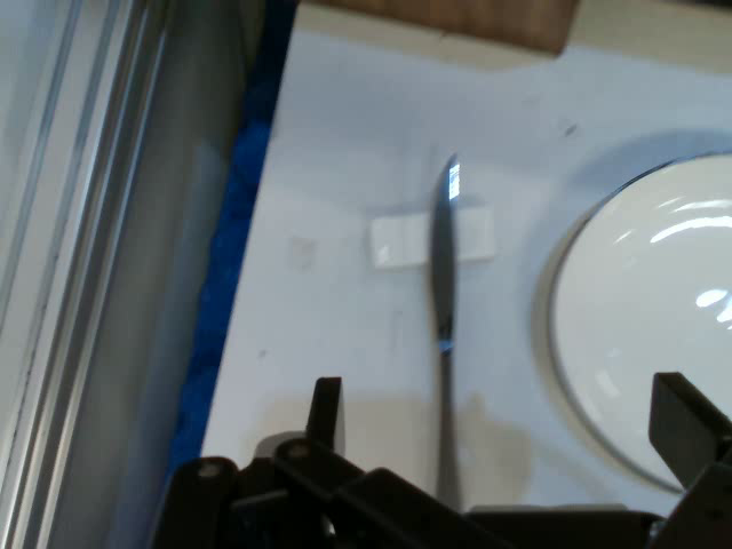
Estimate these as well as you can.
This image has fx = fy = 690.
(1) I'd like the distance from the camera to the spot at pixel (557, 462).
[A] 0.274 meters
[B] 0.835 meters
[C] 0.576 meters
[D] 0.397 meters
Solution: D
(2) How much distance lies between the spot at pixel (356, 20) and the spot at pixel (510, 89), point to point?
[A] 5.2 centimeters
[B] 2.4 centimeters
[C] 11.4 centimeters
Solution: C
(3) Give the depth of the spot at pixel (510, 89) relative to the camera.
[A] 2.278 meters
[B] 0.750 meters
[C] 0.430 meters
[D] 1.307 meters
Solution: C
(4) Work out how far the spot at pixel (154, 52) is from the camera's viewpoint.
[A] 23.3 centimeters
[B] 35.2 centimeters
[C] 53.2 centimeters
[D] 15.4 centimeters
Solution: C
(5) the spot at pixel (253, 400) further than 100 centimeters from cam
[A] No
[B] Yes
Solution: A
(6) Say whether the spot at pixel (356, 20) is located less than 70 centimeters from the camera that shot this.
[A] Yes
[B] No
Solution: A
